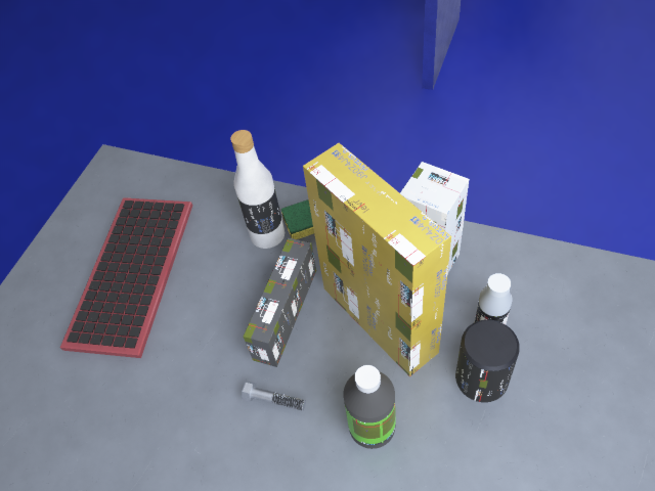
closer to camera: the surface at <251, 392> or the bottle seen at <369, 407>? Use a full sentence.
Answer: In the depth comparison of the surface at <251, 392> and the bottle seen at <369, 407>, the closer one is the bottle seen at <369, 407>.
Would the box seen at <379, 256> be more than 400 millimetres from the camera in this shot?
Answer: yep
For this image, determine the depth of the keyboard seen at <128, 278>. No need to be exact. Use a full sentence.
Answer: The estimated depth of the keyboard seen at <128, 278> from the camera is 1068 millimetres.
